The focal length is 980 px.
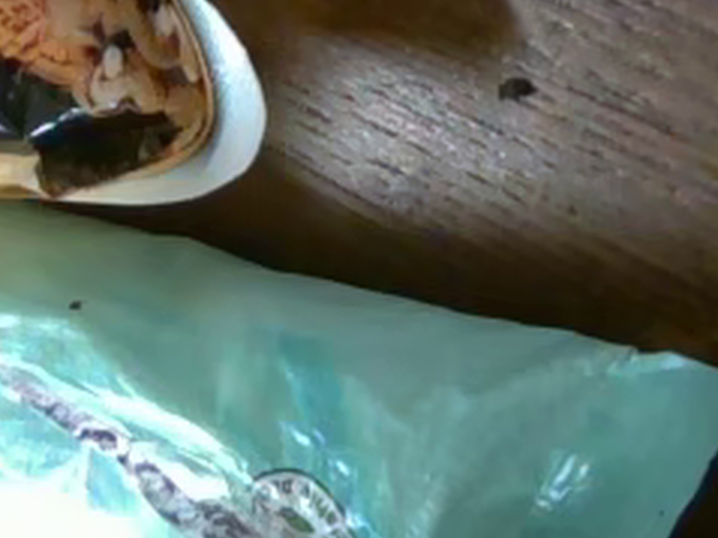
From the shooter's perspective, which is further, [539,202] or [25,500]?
[25,500]

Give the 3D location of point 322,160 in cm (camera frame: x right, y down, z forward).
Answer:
(-0.4, -1.2, 10.9)

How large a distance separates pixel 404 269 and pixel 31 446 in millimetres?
45

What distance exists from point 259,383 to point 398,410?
0.01 metres

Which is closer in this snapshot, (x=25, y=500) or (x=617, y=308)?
(x=617, y=308)

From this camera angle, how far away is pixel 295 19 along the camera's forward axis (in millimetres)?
105

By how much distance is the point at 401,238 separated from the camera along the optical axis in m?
0.10

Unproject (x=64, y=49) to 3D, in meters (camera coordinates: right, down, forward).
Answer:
(-0.028, -0.021, 0.093)

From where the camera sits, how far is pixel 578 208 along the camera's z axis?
0.283 ft

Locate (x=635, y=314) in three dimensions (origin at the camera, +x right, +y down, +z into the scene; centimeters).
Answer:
(2.4, 0.4, 8.5)

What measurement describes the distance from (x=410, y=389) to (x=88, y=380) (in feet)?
0.13

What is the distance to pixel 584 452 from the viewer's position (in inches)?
2.86

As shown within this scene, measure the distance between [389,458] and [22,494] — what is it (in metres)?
0.05

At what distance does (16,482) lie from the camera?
110 mm

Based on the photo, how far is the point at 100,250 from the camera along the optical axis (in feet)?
0.36

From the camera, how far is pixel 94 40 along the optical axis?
0.09 metres

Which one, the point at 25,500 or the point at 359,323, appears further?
the point at 25,500

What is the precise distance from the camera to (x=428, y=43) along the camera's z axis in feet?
0.30

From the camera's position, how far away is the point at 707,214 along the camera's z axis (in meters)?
0.08
